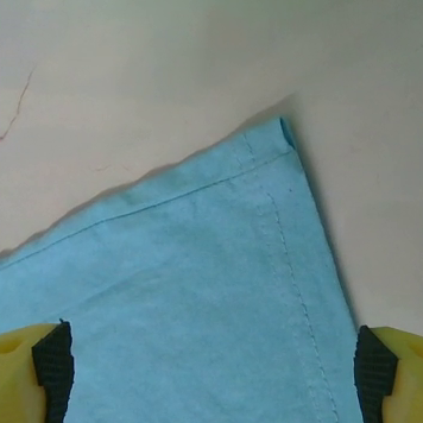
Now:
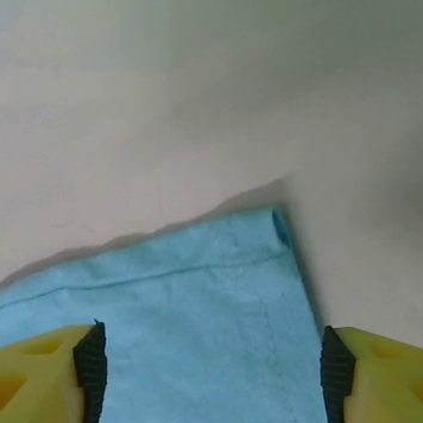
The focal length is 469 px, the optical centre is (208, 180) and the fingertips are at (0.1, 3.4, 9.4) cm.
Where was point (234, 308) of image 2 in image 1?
[250, 212]
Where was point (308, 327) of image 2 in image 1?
[311, 216]
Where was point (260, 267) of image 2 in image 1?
[271, 166]
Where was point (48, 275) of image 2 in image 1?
[89, 210]
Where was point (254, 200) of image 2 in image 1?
[266, 115]
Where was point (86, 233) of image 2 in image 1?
[124, 171]
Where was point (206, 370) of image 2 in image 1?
[226, 273]
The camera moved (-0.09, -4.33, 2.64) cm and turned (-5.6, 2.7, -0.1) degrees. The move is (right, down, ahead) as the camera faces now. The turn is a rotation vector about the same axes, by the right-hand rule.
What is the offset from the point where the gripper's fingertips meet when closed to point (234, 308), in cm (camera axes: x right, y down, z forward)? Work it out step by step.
Match in image 1: (250, 212)
Lens distortion: small
Without the rotation = (250, 212) rotated by (5.6, -2.7, 0.1) degrees = (228, 166)
Disparity in y = 166 − 308 = -142 px
Pixels from centre = 166 − 180 = -14 px
Depth = (focal length × move down − pixels from centre × move ahead) / disparity = (469 × (-4.33) − (-14) × 2.64) / (-142) = (-2030.77 − (-36.96)) / (-142) = -1993.81 / (-142) = 14.0 cm
Right of the camera = (x − centre x) × depth / focal length = (234 − 208) × 14.0 / 469 = 0.8 cm
Down from the camera = (y − centre y) × depth / focal length = (308 − 180) × 14.0 / 469 = 3.8 cm
Offset = (right, down, depth) − fingertips = (0.8, 3.8, 14.0) − (0.1, 3.4, 9.4) = (0.7, 0.4, 4.6) cm
Would closing now pinch that exact spot? no
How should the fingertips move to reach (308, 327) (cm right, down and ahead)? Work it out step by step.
Match in image 1: (311, 216)
Lens distortion: small
Without the rotation = (311, 216) rotated by (5.6, -2.7, 0.1) degrees = (288, 170)
Disparity in y = 170 − 327 = -157 px
Pixels from centre = 170 − 180 = -10 px
Depth = (focal length × move down − pixels from centre × move ahead) / disparity = (469 × (-4.33) − (-10) × 2.64) / (-157) = (-2030.77 − (-26.4)) / (-157) = -2004.37 / (-157) = 12.8 cm
Right of the camera = (x − centre x) × depth / focal length = (308 − 208) × 12.8 / 469 = 2.7 cm
Down from the camera = (y − centre y) × depth / focal length = (327 − 180) × 12.8 / 469 = 4.0 cm
Offset = (right, down, depth) − fingertips = (2.7, 4.0, 12.8) − (0.1, 3.4, 9.4) = (2.6, 0.6, 3.4) cm
Would closing now pinch that exact spot? no
